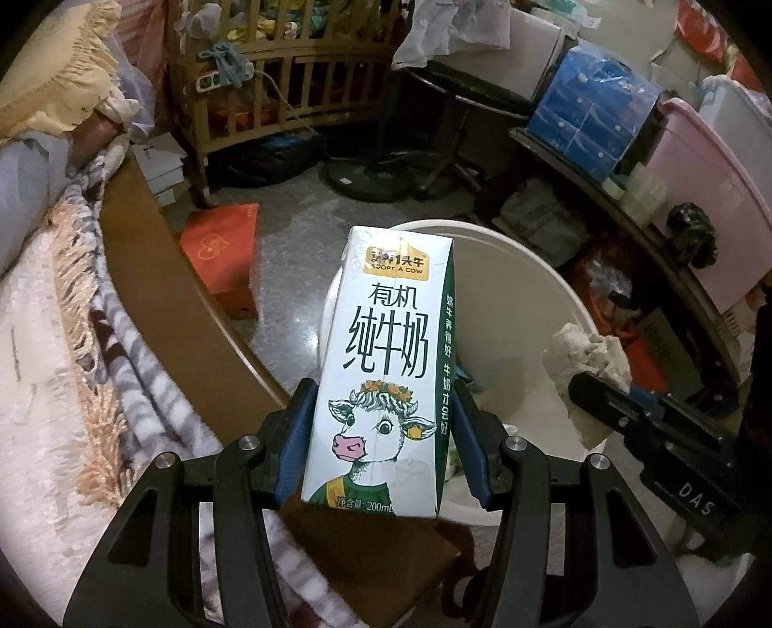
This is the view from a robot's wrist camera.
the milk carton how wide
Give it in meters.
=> I'd estimate 0.047 m.
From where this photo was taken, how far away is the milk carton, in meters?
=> It's 0.102 m away.
